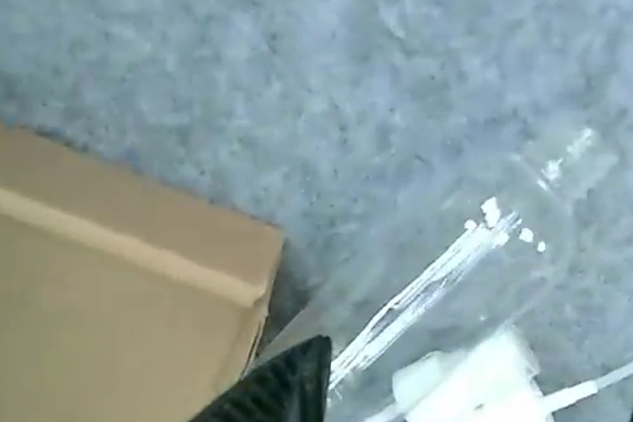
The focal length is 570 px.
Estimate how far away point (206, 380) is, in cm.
18.9
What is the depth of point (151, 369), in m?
0.187
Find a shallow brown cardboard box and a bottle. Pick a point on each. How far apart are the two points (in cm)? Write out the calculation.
Shallow brown cardboard box: pixel (116, 292), depth ≈ 17.5 cm
Bottle: pixel (464, 257), depth ≈ 17.1 cm
Difference in the image plane ≈ 10.7 cm
Depth difference = 17.5 - 17.1 = 0.4 cm
Distance = √(difference in the image plane² + depth difference²) = √(10.7² + 0.4²) = 10.7 cm
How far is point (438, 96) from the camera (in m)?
0.152
